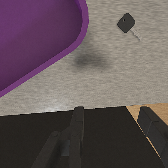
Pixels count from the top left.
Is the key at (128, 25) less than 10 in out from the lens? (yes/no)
yes

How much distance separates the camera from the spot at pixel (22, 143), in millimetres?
Maybe 581 mm.

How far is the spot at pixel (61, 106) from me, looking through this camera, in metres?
Around 0.238 m.

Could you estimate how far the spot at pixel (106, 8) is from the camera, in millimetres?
167 mm, roughly.

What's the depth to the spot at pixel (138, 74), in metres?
Maybe 0.213 m.

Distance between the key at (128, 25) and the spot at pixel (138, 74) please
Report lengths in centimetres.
About 9.3 cm.

